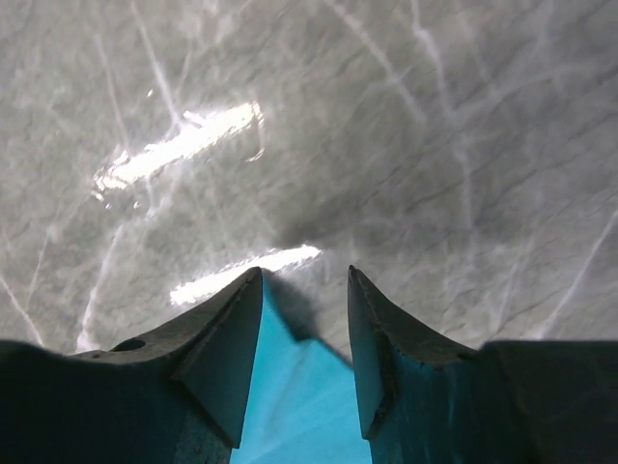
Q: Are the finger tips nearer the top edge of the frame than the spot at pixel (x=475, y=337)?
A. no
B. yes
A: B
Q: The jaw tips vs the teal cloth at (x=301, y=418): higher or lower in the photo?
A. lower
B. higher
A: B
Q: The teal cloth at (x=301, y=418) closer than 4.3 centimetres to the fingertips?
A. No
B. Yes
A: A
